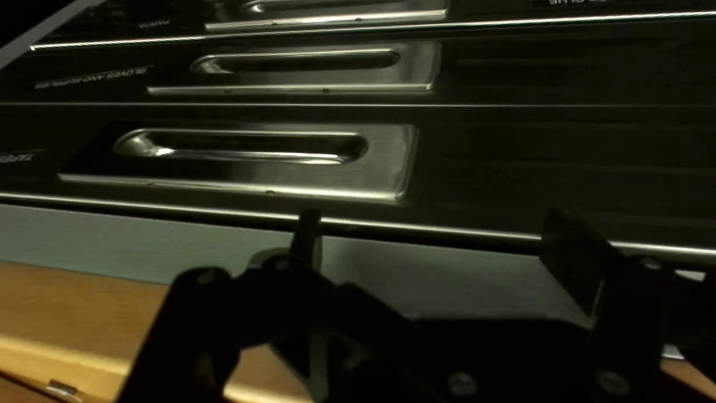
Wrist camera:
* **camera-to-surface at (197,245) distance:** 199 mm
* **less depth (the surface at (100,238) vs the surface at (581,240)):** the surface at (581,240)
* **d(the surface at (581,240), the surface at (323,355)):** 92 mm
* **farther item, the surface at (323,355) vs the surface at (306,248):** the surface at (306,248)
